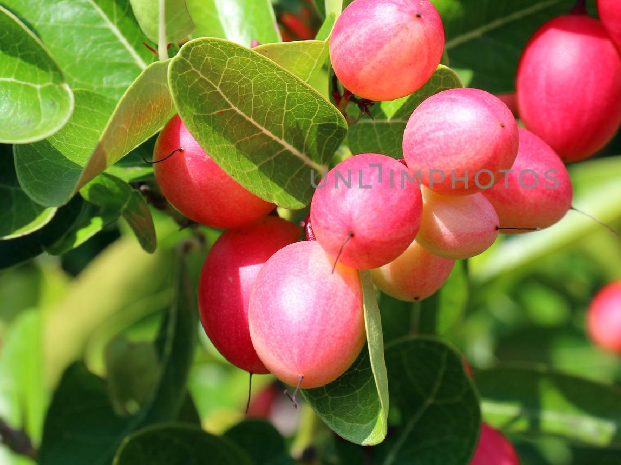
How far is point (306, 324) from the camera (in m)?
0.247
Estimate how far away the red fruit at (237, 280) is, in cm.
26.2
